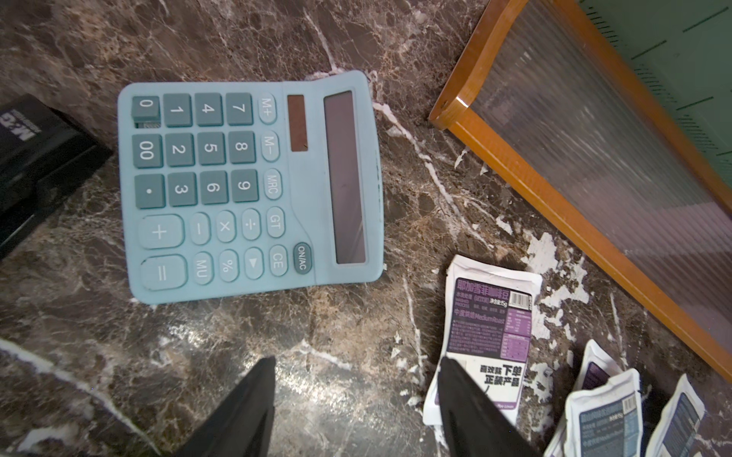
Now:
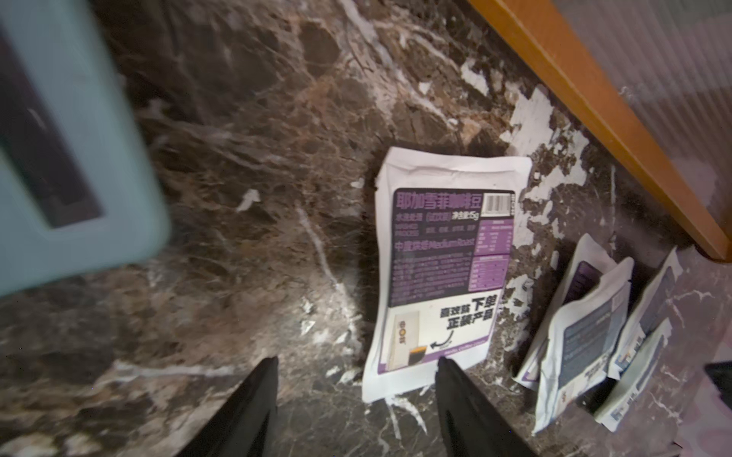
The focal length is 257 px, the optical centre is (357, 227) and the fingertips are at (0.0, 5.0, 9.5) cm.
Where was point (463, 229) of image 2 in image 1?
[496, 311]
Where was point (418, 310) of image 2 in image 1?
[465, 360]
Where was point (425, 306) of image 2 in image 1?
[470, 359]
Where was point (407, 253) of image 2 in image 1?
[461, 318]
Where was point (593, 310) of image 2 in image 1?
[604, 404]
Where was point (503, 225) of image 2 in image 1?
[524, 315]
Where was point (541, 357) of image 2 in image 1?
[563, 441]
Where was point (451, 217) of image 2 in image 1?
[489, 301]
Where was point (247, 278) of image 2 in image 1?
[371, 310]
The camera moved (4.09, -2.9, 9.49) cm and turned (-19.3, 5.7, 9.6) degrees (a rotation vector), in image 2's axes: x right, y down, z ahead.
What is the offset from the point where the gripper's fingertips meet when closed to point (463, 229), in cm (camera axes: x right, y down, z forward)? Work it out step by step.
Match in image 1: (496, 311)
Lens distortion: small, but non-square pixels can throw off triangulation
Estimated depth ≈ 13.3 cm
Right of the camera = (x - centre x) × depth / focal length = (463 - 357) × 13.3 / 257 = 5.5 cm
Down from the camera = (y - centre y) × depth / focal length = (229 - 227) × 13.3 / 257 = 0.1 cm
Offset = (right, down, depth) - fingertips = (5.5, 0.1, 13.3) - (0.0, 5.0, 9.5) = (5.5, -4.9, 3.8) cm
Is that point where the fingertips would close? no
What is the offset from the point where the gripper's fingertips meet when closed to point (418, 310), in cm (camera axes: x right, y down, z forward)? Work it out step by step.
Match in image 1: (465, 360)
Lens distortion: small, but non-square pixels can throw off triangulation
Estimated depth ≈ 13.2 cm
Right of the camera ≈ 3.1 cm
Down from the camera ≈ 4.0 cm
Offset = (right, down, depth) - fingertips = (3.1, 4.0, 13.2) - (0.0, 5.0, 9.5) = (3.1, -1.0, 3.7) cm
Is that point where the fingertips would close? no
